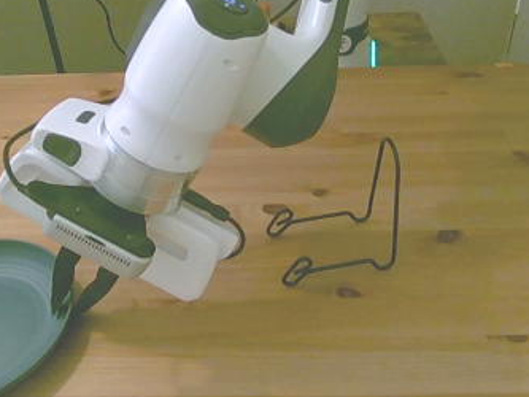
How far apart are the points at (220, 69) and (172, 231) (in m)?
0.157
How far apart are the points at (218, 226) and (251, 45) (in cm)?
16.6
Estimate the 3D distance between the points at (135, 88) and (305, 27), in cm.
19.2
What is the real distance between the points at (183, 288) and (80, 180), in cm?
12.9
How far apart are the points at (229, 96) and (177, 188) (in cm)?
9.1
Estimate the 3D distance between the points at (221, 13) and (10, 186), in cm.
24.3
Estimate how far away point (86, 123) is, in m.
0.497
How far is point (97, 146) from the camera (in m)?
0.472
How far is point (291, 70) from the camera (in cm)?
52.2
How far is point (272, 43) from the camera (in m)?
0.525
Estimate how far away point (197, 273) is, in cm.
52.3
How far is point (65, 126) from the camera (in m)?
0.487
